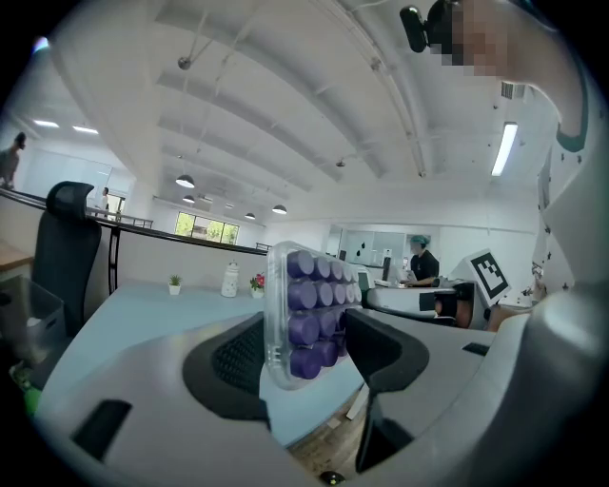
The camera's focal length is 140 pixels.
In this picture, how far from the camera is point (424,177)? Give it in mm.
2827 mm.
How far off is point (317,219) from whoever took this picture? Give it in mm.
I'd estimate 5081 mm.
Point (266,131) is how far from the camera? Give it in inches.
Roughly 109.4 in from the viewpoint.
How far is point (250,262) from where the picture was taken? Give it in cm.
I'd say 88.8 cm.
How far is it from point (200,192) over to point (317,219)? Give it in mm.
Around 4850 mm.
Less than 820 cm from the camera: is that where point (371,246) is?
yes
